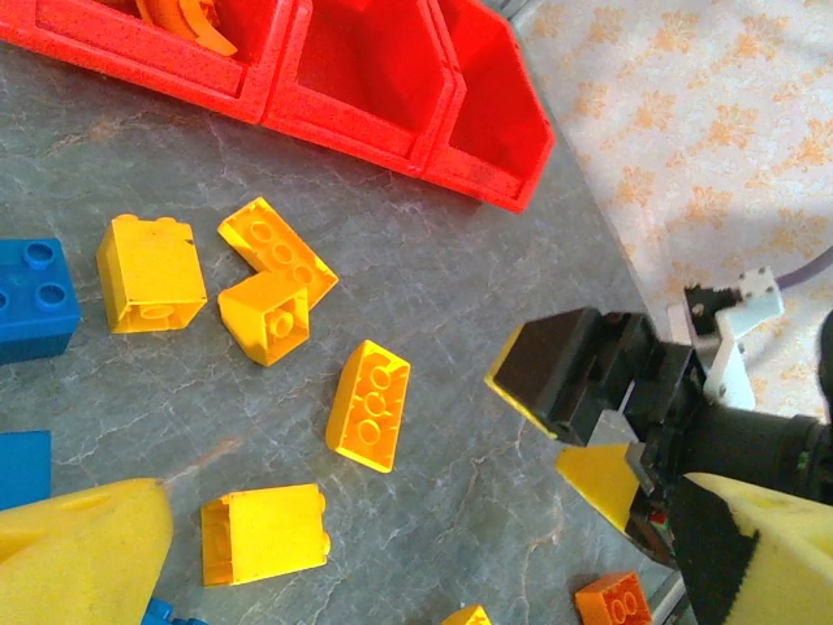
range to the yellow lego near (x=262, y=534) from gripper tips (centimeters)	12.6
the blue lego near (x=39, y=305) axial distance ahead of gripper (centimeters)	8.1
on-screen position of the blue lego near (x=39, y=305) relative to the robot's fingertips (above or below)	above
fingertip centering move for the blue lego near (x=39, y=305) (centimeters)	left: 12.5, up: 0.1
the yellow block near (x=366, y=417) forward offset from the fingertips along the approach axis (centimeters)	14.3
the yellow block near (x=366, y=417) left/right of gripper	left
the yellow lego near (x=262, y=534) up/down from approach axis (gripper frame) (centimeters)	down: 8.8
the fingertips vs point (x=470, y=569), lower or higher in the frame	higher
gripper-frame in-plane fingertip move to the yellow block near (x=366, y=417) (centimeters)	left: 2.6, down: 8.9
